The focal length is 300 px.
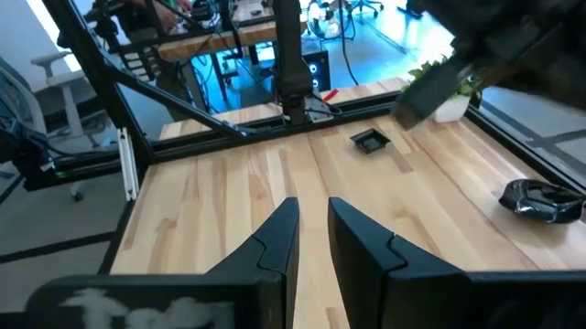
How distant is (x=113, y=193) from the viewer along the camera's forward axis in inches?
78.41

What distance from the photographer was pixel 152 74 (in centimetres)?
166.5

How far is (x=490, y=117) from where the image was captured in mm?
613

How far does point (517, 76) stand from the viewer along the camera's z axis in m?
0.182

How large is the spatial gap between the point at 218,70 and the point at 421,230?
247.4cm

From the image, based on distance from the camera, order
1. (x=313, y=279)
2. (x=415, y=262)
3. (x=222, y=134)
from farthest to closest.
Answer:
(x=222, y=134)
(x=313, y=279)
(x=415, y=262)

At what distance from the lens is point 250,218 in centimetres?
51.6

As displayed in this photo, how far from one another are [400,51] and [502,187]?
120.63 inches

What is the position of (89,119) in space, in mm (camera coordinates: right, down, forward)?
(-1237, -265, 1815)

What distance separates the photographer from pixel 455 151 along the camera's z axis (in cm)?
57.2

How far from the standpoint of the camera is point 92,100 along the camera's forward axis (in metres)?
1.778

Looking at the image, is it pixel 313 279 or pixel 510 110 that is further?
pixel 510 110

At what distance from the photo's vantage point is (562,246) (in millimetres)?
394

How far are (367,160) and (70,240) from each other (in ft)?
6.138

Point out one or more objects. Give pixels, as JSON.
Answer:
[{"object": "white pot", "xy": [450, 108]}]

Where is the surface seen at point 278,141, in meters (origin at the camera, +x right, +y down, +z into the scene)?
(-0.029, -0.049, 0.693)

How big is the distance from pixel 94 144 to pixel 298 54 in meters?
1.847

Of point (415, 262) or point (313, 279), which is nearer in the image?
point (415, 262)
